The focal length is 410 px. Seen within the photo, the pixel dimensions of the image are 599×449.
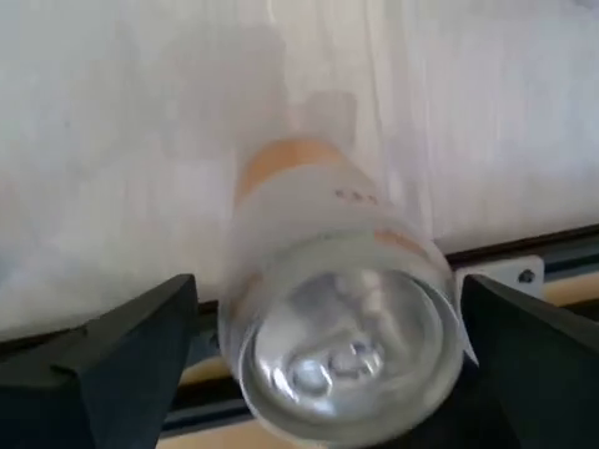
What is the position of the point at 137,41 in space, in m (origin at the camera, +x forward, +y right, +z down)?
(0.183, -0.073, -0.083)

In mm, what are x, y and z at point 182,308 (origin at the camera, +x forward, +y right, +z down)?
(92, -26, 19)

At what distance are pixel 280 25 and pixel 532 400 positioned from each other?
0.17 m

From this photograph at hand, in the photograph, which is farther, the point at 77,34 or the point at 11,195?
the point at 11,195

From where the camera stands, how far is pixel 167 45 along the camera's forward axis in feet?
0.61

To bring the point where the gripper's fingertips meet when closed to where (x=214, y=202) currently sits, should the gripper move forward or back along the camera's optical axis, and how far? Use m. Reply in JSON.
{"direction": "forward", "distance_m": 0.107}

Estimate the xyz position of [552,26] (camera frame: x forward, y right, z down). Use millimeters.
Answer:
(202, 127, -99)

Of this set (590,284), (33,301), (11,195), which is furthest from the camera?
(590,284)

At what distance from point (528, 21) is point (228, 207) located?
0.585 feet

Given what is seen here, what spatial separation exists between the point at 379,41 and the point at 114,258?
0.585 ft

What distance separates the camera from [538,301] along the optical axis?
0.09 meters

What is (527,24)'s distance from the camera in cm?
20.0

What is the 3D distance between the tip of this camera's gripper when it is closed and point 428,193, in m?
0.14

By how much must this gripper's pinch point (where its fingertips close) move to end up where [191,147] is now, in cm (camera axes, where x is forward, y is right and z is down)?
(9.5, -6.5, -5.7)

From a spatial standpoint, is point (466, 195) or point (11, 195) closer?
point (11, 195)

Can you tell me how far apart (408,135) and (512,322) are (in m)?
0.14

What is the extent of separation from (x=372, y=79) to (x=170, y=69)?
0.10m

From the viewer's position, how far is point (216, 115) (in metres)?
0.20

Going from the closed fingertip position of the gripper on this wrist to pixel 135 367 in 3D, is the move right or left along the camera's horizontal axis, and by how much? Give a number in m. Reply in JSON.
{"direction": "left", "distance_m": 0.039}

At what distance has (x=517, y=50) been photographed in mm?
205

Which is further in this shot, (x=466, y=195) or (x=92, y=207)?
(x=466, y=195)

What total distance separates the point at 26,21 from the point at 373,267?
185 mm

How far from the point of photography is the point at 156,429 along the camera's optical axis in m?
0.08

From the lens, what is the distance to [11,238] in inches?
8.28

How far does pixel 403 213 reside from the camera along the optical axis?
0.23 metres

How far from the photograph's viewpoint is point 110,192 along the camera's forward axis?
8.17 inches

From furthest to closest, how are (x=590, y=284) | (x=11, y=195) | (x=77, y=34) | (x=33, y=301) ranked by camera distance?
(x=590, y=284)
(x=33, y=301)
(x=11, y=195)
(x=77, y=34)
